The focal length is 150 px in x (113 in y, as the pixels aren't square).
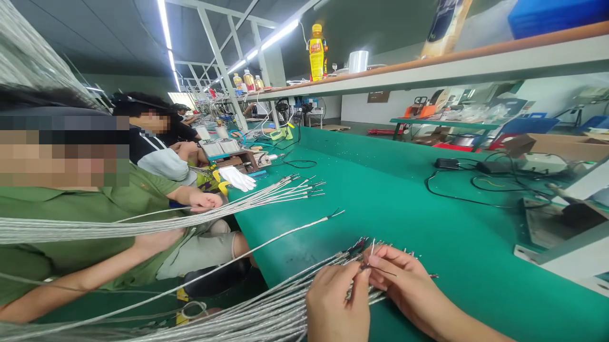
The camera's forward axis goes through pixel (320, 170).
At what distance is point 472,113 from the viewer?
6.242ft

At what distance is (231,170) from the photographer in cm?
56.4

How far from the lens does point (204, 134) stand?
50.4cm

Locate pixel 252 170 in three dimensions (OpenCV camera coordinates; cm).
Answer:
(-29.3, -0.2, 64.5)

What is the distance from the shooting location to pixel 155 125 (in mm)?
806

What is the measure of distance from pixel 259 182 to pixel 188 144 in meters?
0.830

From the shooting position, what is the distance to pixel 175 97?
588.2 centimetres

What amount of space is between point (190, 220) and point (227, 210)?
84 millimetres

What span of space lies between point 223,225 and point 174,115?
97.6 cm

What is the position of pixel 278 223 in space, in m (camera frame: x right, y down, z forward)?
(-0.111, 0.186, 0.402)

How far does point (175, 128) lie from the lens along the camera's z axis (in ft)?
3.455

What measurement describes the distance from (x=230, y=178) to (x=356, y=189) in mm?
454

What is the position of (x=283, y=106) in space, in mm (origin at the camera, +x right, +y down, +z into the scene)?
(-488, -1135, 1978)

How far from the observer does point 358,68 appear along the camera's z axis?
0.422 m

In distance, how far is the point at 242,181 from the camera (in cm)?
56.4

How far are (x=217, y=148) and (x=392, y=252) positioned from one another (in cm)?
63.7

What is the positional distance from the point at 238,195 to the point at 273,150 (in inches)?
22.33

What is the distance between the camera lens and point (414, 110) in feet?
7.188
